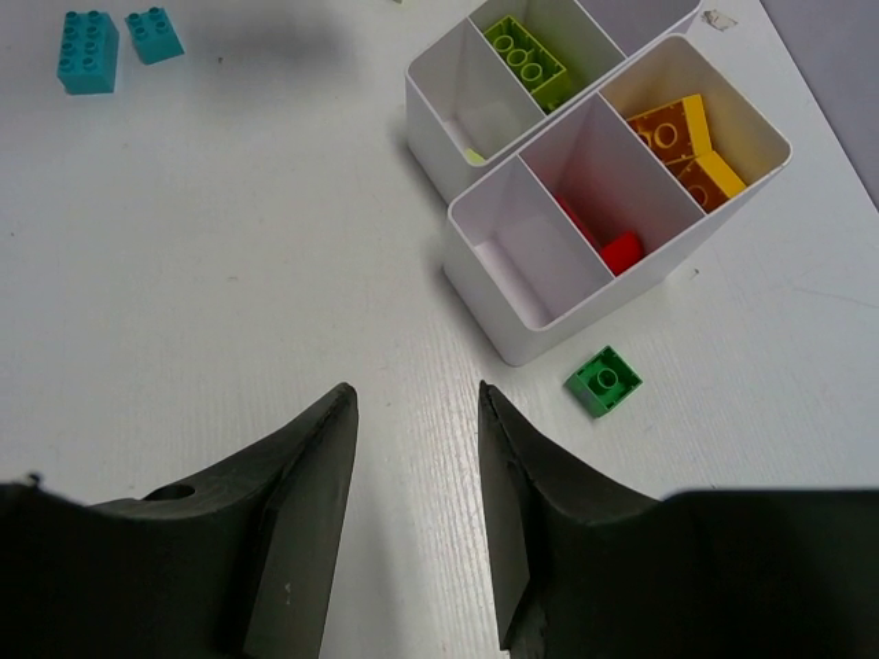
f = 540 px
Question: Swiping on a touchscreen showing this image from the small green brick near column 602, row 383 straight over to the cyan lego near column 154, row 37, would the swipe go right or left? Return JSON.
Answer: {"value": "left"}

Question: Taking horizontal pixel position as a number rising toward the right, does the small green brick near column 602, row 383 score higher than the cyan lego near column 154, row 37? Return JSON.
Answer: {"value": "yes"}

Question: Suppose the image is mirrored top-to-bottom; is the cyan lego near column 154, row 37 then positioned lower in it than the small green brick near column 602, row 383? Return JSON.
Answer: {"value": "yes"}

